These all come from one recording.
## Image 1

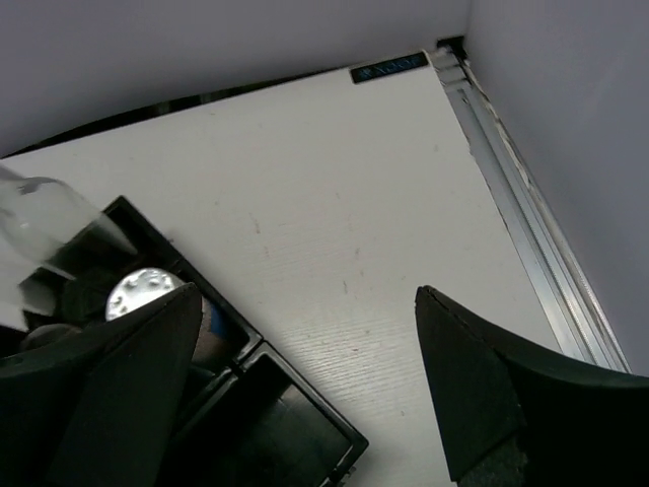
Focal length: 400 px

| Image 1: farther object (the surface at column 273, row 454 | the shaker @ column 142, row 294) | the surface at column 273, row 454 |
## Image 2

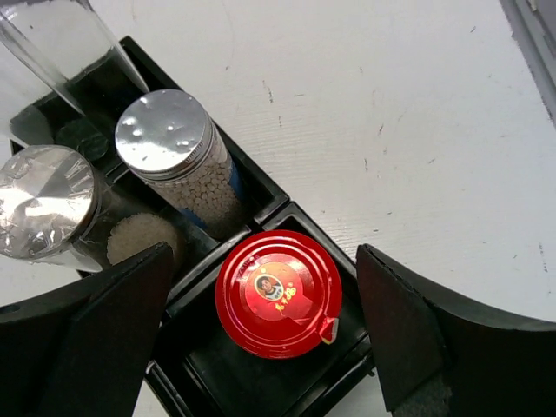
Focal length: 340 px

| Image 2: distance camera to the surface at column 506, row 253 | 297 millimeters |
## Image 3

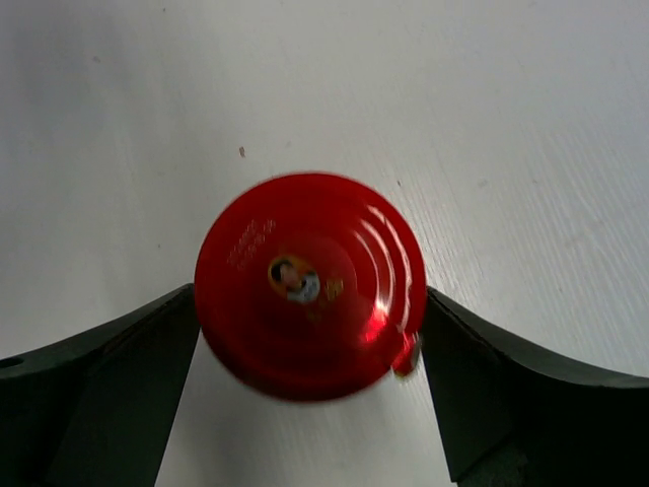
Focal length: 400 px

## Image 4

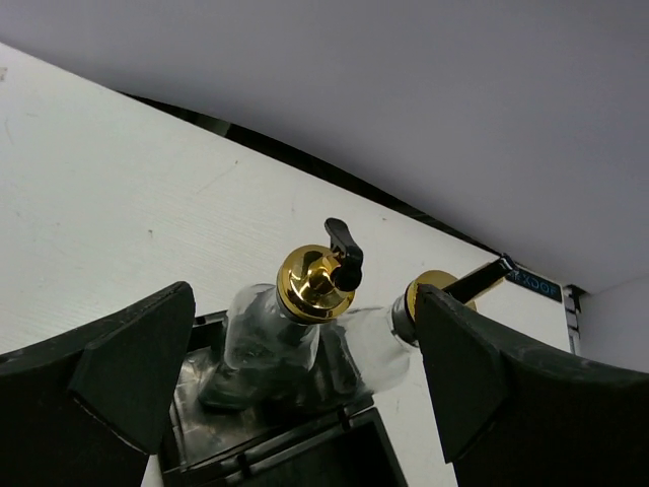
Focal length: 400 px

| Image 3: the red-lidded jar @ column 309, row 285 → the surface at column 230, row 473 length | 183 millimeters |
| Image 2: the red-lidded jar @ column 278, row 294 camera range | 173 millimeters |
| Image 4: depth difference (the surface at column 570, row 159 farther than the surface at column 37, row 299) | 98 millimeters |
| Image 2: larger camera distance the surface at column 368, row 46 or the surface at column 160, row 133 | the surface at column 368, row 46 |
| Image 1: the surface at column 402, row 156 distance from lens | 496 millimeters |
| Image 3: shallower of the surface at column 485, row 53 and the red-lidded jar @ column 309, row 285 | the red-lidded jar @ column 309, row 285 |
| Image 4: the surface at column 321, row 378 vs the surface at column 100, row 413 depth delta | 168 millimeters |
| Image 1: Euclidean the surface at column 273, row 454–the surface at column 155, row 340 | 314 millimeters |
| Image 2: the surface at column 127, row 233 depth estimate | 242 millimeters |
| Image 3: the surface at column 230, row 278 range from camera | 110 millimeters |
